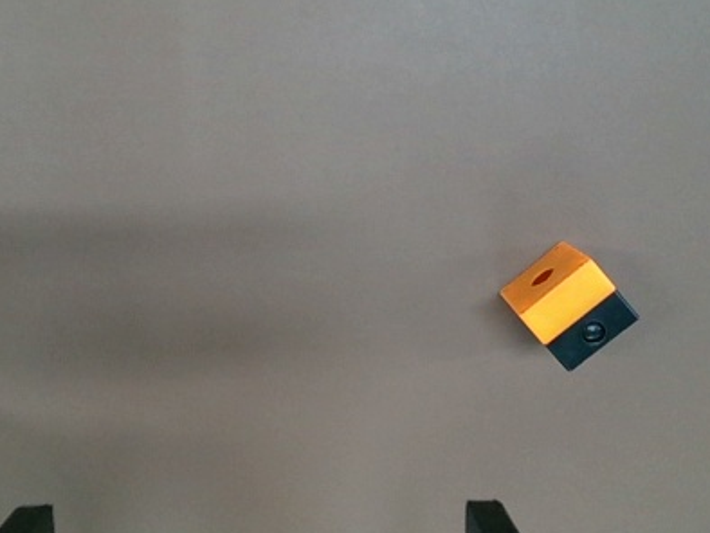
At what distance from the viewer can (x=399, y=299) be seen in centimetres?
63.8

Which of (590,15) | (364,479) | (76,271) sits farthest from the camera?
(364,479)

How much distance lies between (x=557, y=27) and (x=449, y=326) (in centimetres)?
27.2

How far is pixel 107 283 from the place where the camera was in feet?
2.064

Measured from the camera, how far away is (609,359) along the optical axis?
25.81 inches

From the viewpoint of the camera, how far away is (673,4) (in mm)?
583

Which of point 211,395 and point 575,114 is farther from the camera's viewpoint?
point 211,395

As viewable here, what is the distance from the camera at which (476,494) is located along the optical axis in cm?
68.7

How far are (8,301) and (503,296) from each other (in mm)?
456

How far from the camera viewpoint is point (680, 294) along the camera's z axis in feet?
2.107

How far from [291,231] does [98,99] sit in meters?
0.204

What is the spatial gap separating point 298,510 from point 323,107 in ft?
1.280

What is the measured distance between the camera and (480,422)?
66.9cm

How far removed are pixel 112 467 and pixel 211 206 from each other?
0.282 m

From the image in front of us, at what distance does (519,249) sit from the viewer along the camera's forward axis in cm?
62.9

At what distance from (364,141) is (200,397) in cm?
28.5

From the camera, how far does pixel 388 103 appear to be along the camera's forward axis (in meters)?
0.597

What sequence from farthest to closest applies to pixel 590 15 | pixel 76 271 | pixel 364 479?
pixel 364 479 > pixel 76 271 > pixel 590 15

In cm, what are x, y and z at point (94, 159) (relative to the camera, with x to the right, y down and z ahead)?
(-23.1, -9.5, 60.2)

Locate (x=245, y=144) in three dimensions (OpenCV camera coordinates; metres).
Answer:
(-0.096, -0.106, 0.603)

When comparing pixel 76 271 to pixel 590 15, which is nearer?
pixel 590 15

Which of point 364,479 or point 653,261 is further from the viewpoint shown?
point 364,479

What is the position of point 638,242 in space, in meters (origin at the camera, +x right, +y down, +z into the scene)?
(0.249, -0.022, 0.630)
